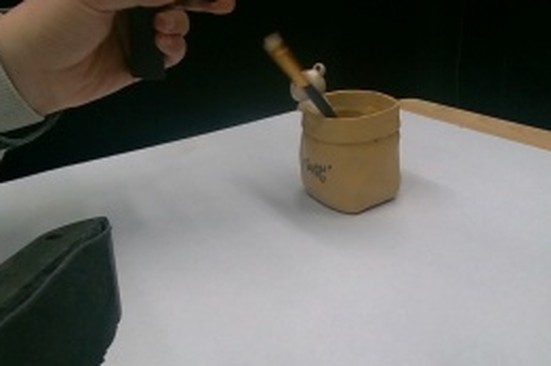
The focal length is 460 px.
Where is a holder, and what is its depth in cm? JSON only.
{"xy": [352, 150], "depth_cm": 33.0}
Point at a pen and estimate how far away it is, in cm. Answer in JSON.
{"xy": [301, 74], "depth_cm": 34.3}
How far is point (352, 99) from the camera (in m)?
0.378
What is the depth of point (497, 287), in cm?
26.3
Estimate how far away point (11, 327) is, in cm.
5.8
